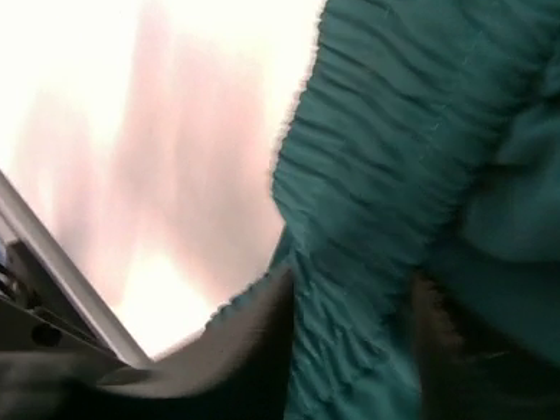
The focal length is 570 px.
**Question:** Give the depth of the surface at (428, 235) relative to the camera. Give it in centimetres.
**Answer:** 14.5 centimetres from the camera.

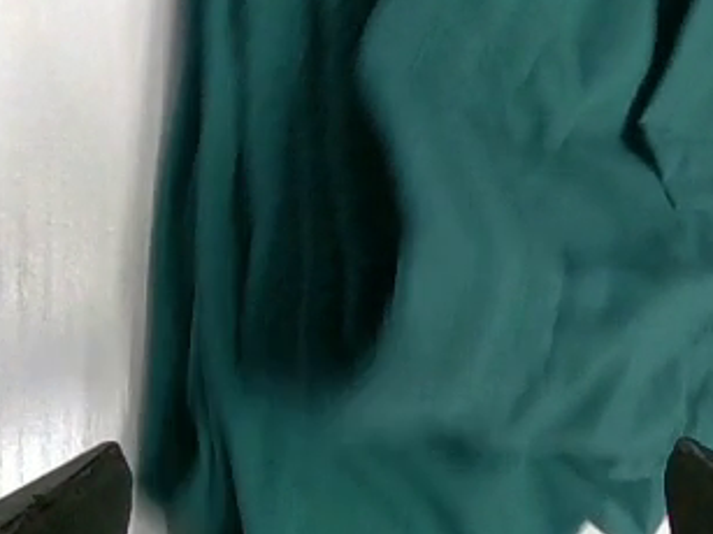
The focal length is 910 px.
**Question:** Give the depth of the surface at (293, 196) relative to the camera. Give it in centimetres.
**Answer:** 19.5 centimetres from the camera.

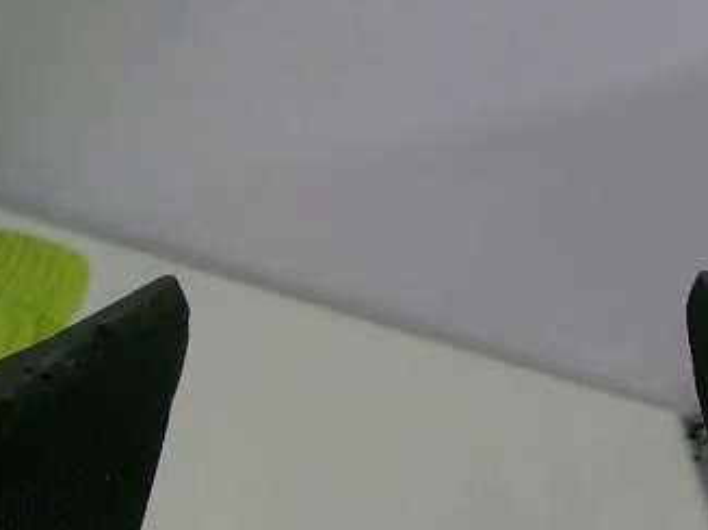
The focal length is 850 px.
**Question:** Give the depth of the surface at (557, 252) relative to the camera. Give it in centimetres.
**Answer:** 78.6 centimetres from the camera.

